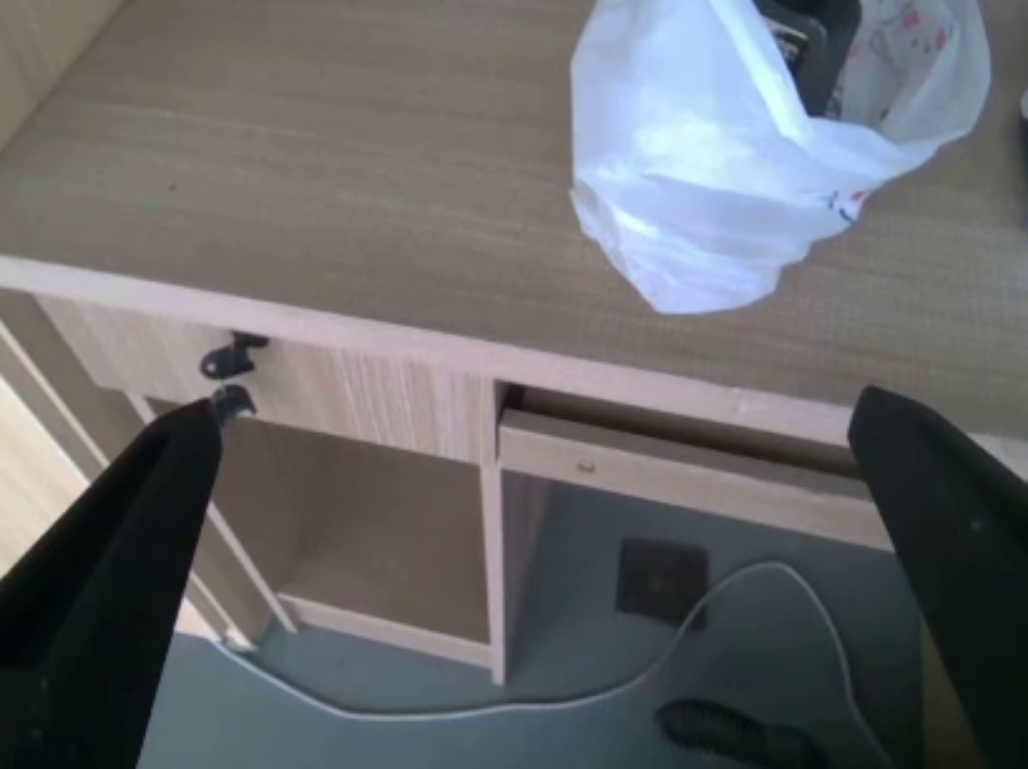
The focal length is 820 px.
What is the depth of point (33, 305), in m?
0.53
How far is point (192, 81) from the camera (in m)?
0.51
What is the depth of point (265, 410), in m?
0.54
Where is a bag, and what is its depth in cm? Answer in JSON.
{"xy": [755, 129], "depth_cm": 31.1}
